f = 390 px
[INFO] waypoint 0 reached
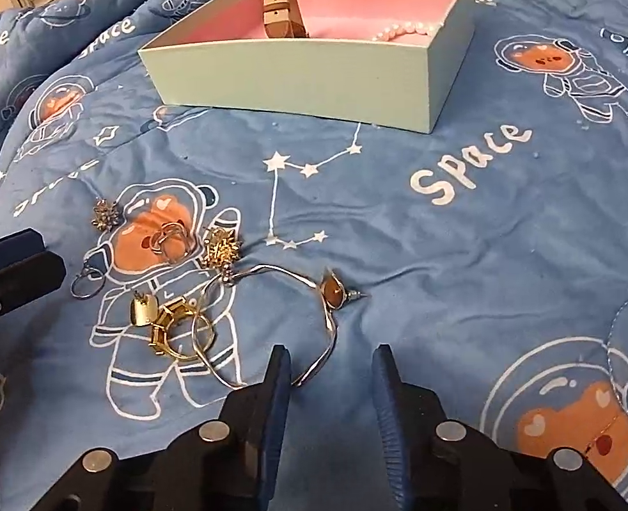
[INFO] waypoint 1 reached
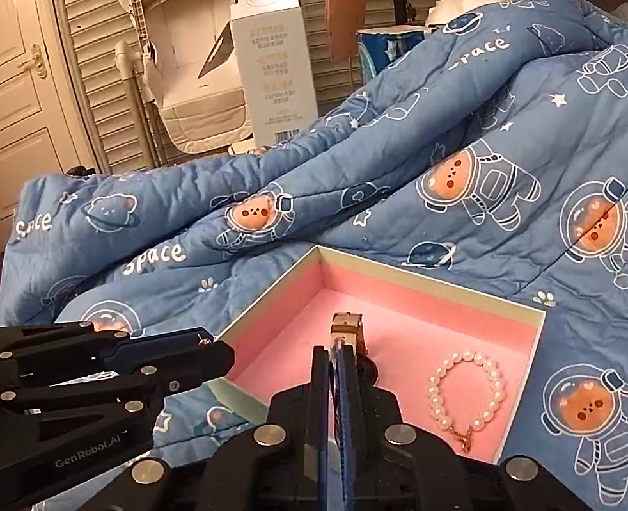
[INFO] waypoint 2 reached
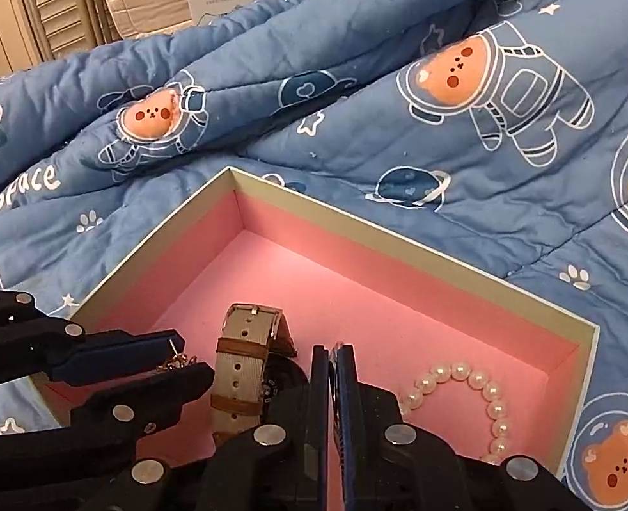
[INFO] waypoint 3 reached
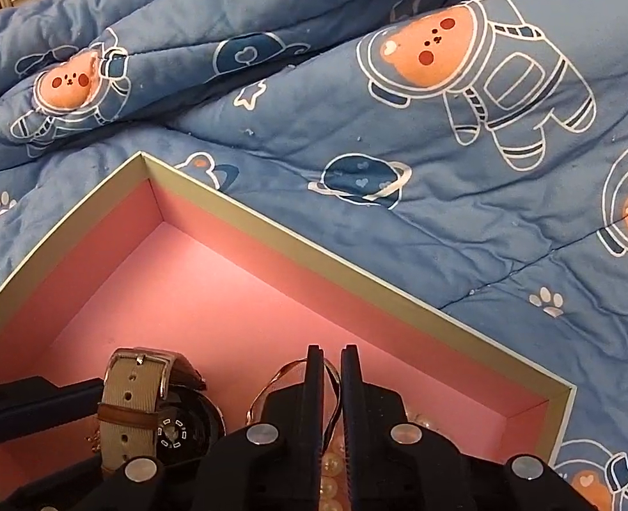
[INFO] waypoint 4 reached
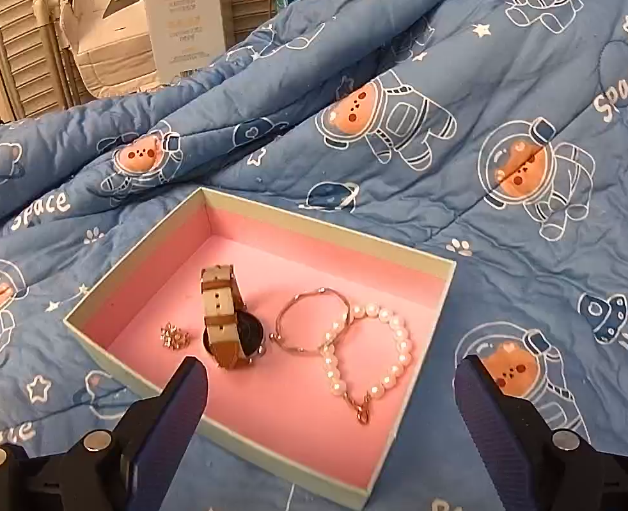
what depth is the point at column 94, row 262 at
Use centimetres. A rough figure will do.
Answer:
The point at column 94, row 262 sits about 30 cm away.
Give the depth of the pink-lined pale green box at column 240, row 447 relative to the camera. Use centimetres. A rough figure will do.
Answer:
Close to 17 cm.
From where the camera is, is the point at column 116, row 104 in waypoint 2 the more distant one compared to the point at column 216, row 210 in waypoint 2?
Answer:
yes
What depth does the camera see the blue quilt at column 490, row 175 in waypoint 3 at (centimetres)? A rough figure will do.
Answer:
Close to 18 cm.
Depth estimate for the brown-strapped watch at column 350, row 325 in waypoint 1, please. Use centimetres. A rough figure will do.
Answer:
Depth: 25 cm.
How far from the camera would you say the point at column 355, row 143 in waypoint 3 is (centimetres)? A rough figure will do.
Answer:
Approximately 20 cm.
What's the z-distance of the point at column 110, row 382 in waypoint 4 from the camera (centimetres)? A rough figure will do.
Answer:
I'd estimate 23 cm.
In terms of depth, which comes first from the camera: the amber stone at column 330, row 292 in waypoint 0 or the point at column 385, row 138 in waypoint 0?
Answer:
Pretty sure it's the amber stone at column 330, row 292 in waypoint 0.
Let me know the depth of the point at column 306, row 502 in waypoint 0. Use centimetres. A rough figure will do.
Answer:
The point at column 306, row 502 in waypoint 0 sits about 10 cm away.
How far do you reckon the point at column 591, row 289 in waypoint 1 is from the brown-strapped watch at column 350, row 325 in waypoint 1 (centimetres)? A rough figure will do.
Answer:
Close to 23 cm.
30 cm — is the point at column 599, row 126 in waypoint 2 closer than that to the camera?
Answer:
yes
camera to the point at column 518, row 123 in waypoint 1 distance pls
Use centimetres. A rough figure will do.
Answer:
The depth is 30 cm.
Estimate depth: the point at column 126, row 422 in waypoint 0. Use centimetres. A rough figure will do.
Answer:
Roughly 12 cm from the viewpoint.
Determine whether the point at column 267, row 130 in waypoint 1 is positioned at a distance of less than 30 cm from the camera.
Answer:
no
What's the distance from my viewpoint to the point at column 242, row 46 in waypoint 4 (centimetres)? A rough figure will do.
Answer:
41 cm or so.
